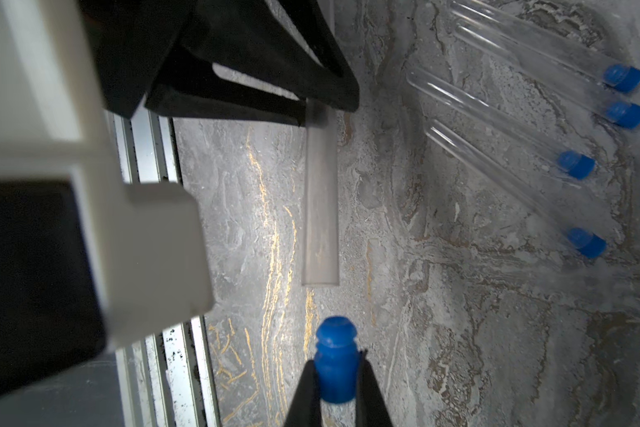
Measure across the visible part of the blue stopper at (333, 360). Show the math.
Physical size ≈ 1.4 cm
Endpoints: (314, 360), (358, 360)
Size in the image = 358 - 314 = 44 px
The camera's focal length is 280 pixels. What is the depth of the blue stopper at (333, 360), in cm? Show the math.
Depth = focal length * physical size / size in the image = 280 * 1.4 / 44 = 8.9 cm
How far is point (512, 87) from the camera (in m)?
0.236
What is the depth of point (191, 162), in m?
0.261
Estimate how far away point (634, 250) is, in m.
0.219
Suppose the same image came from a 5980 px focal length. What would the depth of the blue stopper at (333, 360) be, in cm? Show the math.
Depth = focal length * physical size / size in the image = 5980 * 1.4 / 44 = 190.3 cm
